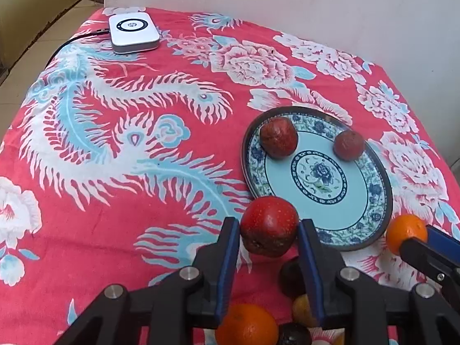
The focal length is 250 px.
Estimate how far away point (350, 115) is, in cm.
30.9
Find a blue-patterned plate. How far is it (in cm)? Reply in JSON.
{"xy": [346, 198], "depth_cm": 21.4}
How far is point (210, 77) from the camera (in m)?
0.26
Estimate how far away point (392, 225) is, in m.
0.17
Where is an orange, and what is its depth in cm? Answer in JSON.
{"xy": [247, 332], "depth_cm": 10.5}
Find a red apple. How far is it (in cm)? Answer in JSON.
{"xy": [268, 224], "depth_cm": 11.5}
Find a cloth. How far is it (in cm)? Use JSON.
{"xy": [117, 173], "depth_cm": 15.9}
